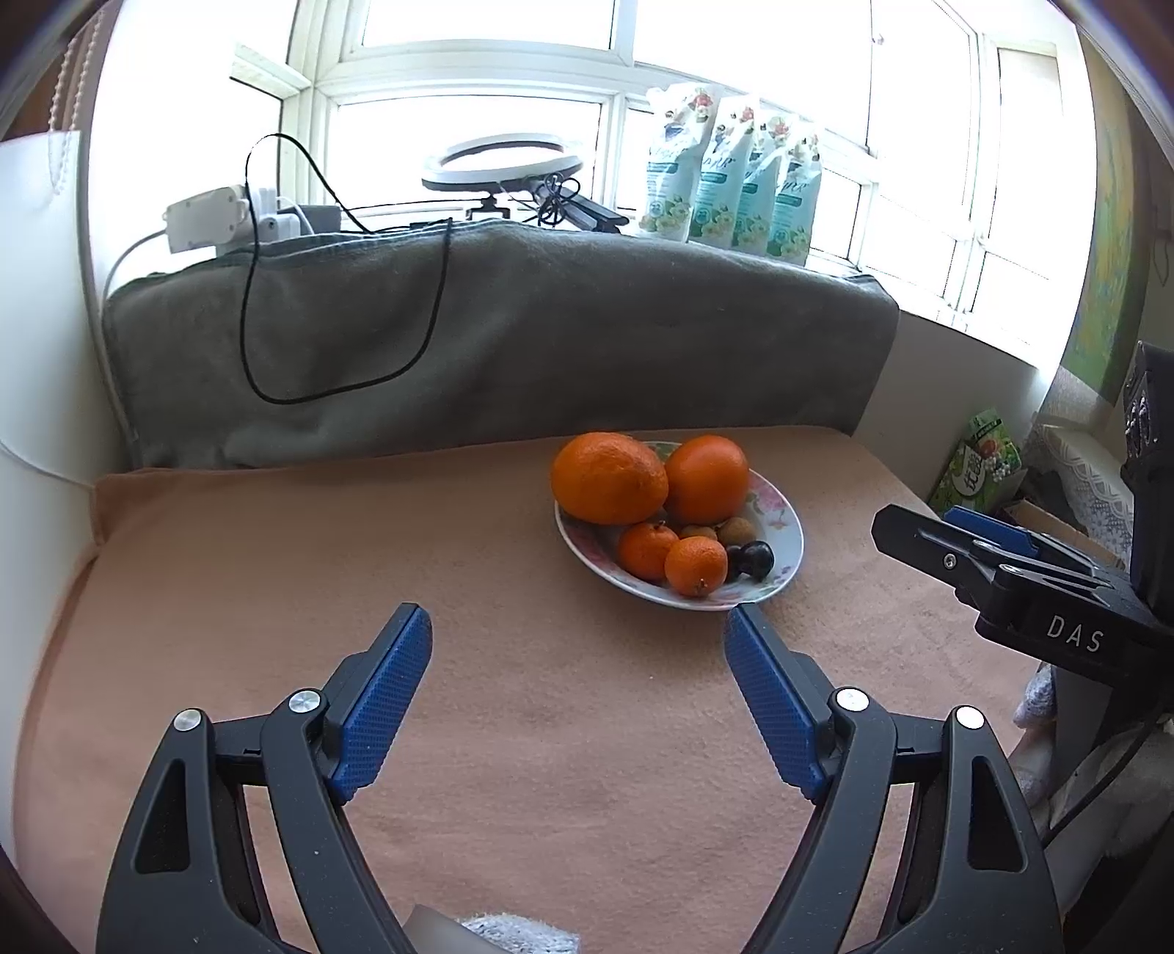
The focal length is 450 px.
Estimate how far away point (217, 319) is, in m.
0.254
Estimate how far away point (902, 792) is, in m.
0.159
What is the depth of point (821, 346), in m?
0.411
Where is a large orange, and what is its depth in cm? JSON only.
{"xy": [605, 478], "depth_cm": 26.2}
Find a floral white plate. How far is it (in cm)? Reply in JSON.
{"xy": [776, 525], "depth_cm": 31.5}
